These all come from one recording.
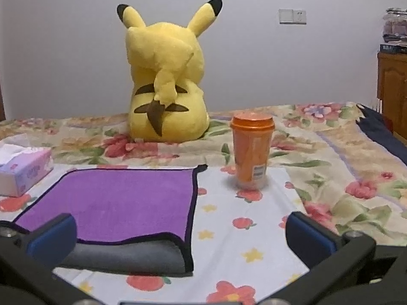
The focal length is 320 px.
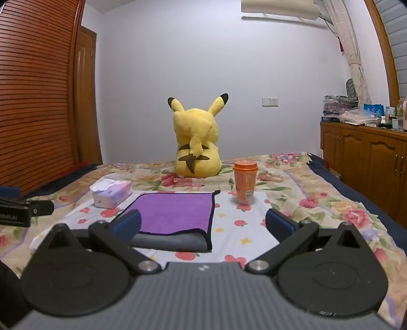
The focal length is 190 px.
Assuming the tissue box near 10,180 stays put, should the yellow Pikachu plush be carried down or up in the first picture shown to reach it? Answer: down
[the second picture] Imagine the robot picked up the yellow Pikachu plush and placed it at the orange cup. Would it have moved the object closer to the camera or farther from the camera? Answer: closer
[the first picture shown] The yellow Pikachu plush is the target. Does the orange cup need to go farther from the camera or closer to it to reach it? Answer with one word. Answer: farther
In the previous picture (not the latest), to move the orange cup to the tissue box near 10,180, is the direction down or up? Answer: down
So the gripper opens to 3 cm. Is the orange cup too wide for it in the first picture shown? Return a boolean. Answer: true
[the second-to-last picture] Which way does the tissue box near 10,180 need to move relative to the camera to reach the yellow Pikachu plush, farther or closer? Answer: farther
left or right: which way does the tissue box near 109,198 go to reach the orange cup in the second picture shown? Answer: right
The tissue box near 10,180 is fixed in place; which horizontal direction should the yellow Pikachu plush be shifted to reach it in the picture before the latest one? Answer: left
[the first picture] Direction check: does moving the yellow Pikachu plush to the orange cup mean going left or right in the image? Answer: right
